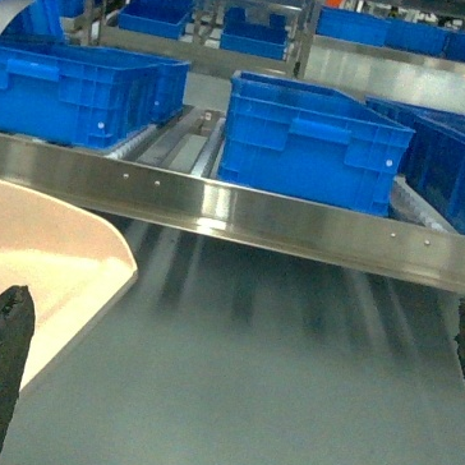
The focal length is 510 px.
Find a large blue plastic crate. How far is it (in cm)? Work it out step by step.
Pixel: (303, 141)
Endpoints: (226, 124), (397, 161)
Size in pixels = √((397 − 226)² + (161 − 124)²) = 175 px
Physical size ≈ 29.5 cm
Distance from the camera = focal length × physical size ÷ size in pixels = 510 × 29.5 ÷ 175 = 86.0 cm
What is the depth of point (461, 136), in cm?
98.7
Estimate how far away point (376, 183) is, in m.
0.878
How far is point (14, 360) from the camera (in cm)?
10.3
